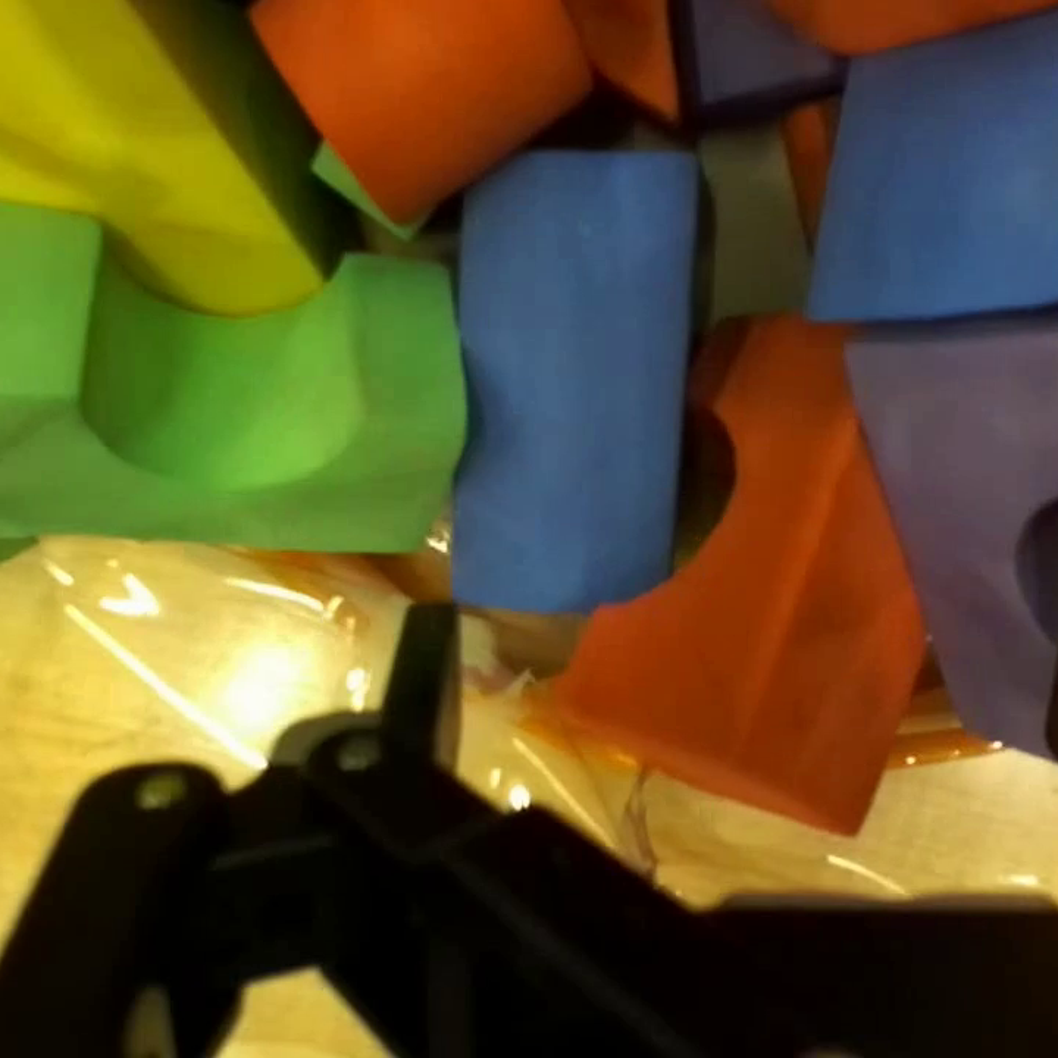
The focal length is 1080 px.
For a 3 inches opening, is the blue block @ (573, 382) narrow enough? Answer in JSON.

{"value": true}

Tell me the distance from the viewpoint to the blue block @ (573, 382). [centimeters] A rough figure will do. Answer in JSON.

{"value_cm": 16}

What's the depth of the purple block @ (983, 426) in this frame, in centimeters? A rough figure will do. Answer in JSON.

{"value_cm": 14}

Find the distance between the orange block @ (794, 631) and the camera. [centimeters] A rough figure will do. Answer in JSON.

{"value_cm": 16}

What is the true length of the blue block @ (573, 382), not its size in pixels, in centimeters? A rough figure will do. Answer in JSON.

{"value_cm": 7}

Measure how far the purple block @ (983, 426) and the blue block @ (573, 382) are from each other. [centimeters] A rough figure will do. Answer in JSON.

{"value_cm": 6}

